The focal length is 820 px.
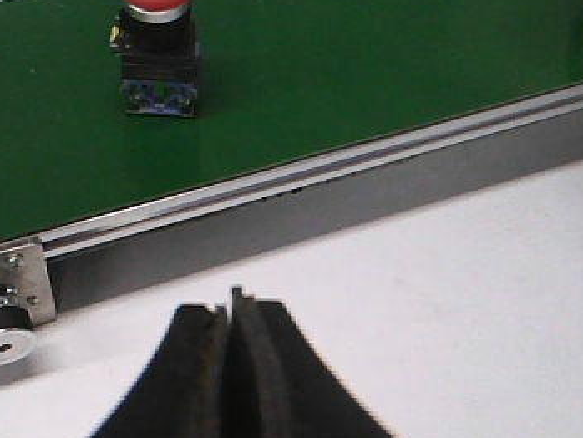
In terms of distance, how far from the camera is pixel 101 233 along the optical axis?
356 millimetres

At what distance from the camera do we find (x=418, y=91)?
0.401m

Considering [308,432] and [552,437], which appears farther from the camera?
[552,437]

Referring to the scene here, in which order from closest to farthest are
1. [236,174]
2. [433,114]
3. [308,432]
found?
[308,432] < [236,174] < [433,114]

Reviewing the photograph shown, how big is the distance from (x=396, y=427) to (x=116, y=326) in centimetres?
13.8

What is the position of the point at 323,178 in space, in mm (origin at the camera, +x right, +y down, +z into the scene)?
(15, -19, 389)

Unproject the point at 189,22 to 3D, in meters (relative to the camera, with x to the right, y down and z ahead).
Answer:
(-0.044, -0.085, 0.348)

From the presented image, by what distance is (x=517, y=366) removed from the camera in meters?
0.400

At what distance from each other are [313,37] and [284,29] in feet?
0.051

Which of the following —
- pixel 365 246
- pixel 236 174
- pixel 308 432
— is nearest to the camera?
pixel 308 432

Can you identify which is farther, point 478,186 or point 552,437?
point 478,186

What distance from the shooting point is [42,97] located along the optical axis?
38.1 centimetres

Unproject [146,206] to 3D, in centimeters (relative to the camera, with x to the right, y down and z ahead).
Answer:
(-6.4, -0.5, 35.5)

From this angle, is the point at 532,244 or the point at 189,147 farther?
the point at 532,244

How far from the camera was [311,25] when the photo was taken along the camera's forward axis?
42.3 centimetres

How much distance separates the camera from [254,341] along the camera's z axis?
10.7 centimetres

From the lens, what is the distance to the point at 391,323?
1.335 feet

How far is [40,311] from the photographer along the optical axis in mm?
380

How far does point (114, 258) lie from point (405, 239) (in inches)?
5.94

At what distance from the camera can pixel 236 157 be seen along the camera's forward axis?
37.0 cm

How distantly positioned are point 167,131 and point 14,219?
0.265ft

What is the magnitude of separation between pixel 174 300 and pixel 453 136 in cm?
15.8

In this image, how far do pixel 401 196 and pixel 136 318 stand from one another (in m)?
0.157
